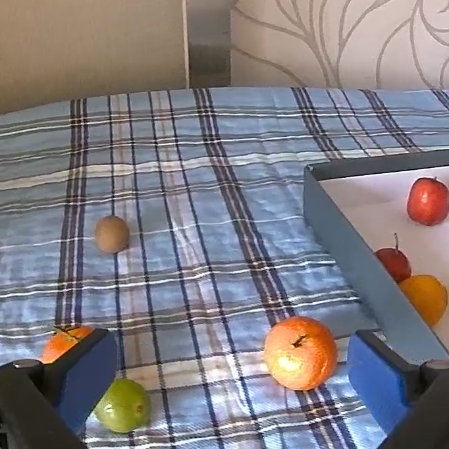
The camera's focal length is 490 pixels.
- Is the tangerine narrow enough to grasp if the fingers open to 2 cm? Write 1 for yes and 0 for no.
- 0
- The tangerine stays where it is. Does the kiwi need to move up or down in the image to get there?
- Down.
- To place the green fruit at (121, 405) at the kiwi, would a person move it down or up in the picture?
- Up.
